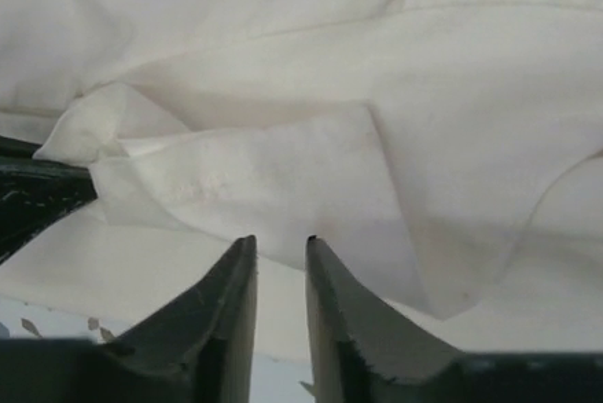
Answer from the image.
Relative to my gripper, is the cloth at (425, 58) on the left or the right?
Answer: From the hand's current position, the cloth at (425, 58) is to the right.
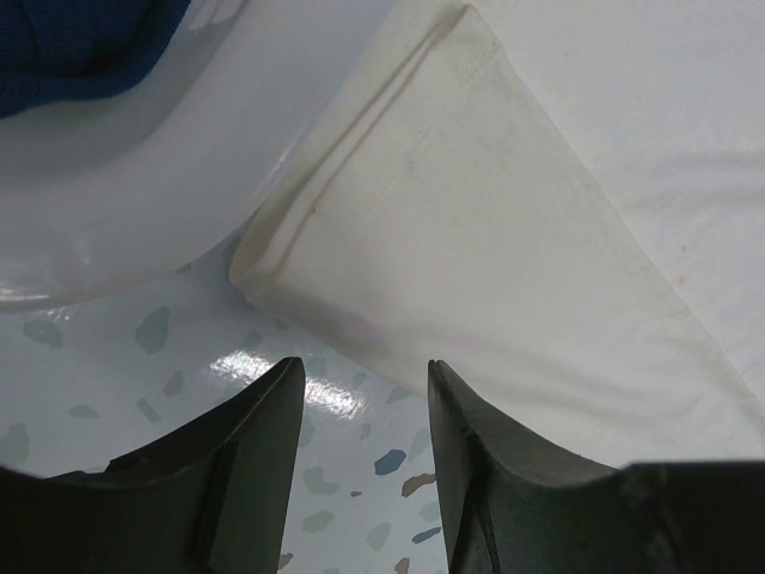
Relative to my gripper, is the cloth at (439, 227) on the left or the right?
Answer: From the hand's current position, the cloth at (439, 227) is to the right.
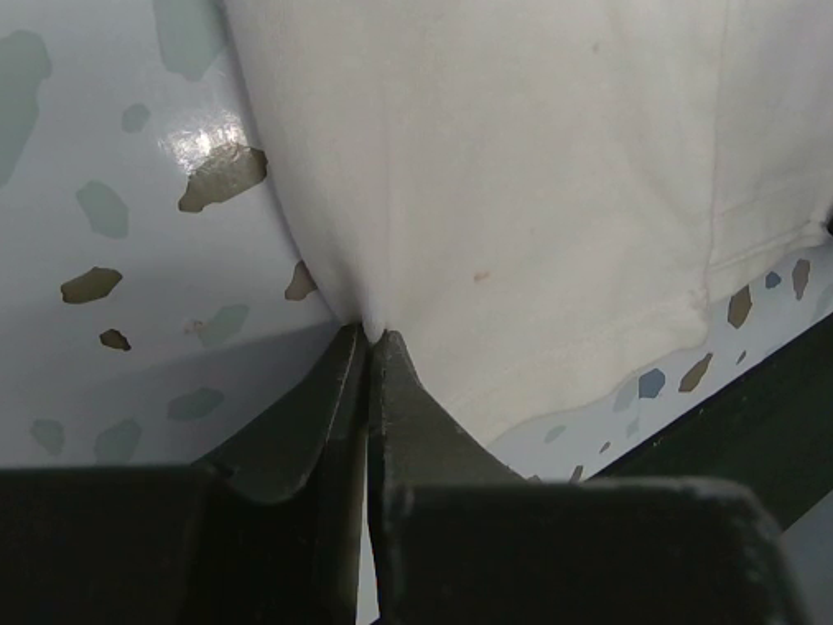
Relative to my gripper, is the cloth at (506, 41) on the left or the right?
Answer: From the hand's current position, the cloth at (506, 41) is to the right.
